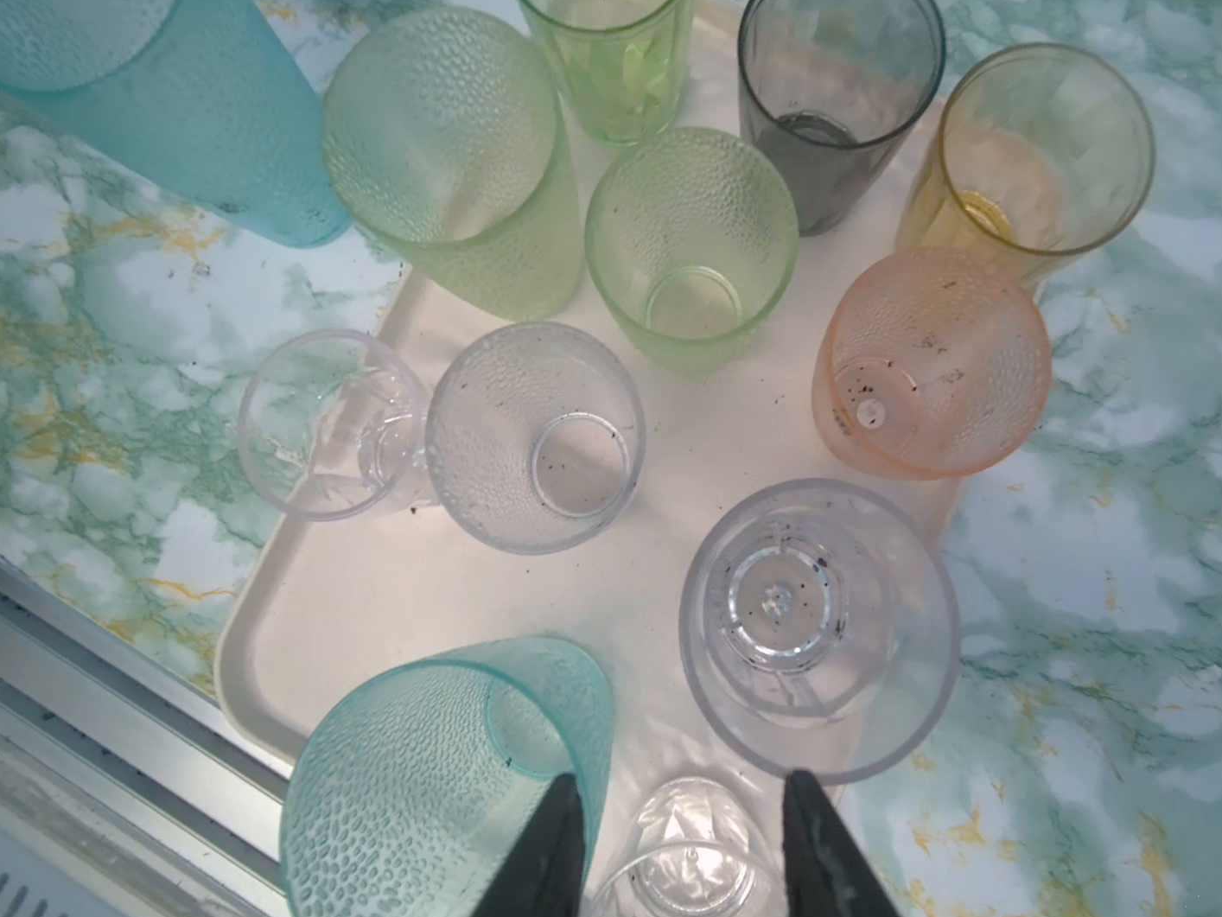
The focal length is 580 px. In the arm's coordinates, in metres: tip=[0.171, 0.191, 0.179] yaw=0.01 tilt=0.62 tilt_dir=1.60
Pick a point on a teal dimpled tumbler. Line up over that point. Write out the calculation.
Teal dimpled tumbler: at (377, 852)
Going straight down, the gripper lands at: (677, 650)
Error right in the image ≈ -0.089 m
Error up in the image ≈ -0.043 m
Image right, in the arm's axes = (cos(yaw), sin(yaw)) = (cos(0.01), sin(0.01)) = (1.000, 0.010)
Image up, in the arm's axes = (-sin(yaw), cos(yaw)) = (-0.010, 1.000)
Move = error right × image right + error up × image up = -0.089 × (1.000, 0.010) + (-0.043) × (-0.010, 1.000) = (-0.089, -0.044) m
New position = tip + move = (0.171, 0.191) + (-0.089, -0.044) = (0.082, 0.147) m
Distance to move = √((-0.089)² + (-0.044)²) = 0.099 m
Already lined up (within 0.02 m)? 0.099 ≥ 0.02, so no
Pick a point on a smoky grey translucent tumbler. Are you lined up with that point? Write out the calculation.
Smoky grey translucent tumbler: at (837, 31)
Going straight down, the gripper lands at: (677, 650)
Error right in the image ≈ 0.066 m
Error up in the image ≈ 0.237 m
Image right, in the arm's axes = (cos(yaw), sin(yaw)) = (cos(0.01), sin(0.01)) = (1.000, 0.010)
Image up, in the arm's axes = (-sin(yaw), cos(yaw)) = (-0.010, 1.000)
Move = error right × image right + error up × image up = 0.066 × (1.000, 0.010) + 0.237 × (-0.010, 1.000) = (0.064, 0.238) m
New position = tip + move = (0.171, 0.191) + (0.064, 0.238) = (0.235, 0.429) m
Distance to move = √(0.064² + 0.238²) = 0.246 m
Lined up (within 0.02 m)? 0.246 ≥ 0.02, so no
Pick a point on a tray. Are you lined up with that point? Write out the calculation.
Tray: at (365, 593)
Going straight down, the gripper lands at: (677, 650)
Error right in the image ≈ -0.143 m
Error up in the image ≈ 0.024 m
Image right, in the arm's axes = (cos(yaw), sin(yaw)) = (cos(0.01), sin(0.01)) = (1.000, 0.010)
Image up, in the arm's axes = (-sin(yaw), cos(yaw)) = (-0.010, 1.000)
Move = error right × image right + error up × image up = -0.143 × (1.000, 0.010) + 0.024 × (-0.010, 1.000) = (-0.143, 0.023) m
New position = tip + move = (0.171, 0.191) + (-0.143, 0.023) = (0.028, 0.214) m
Distance to move = √((-0.143)² + 0.023²) = 0.145 m
Lined up (within 0.02 m)? 0.145 ≥ 0.02, so no
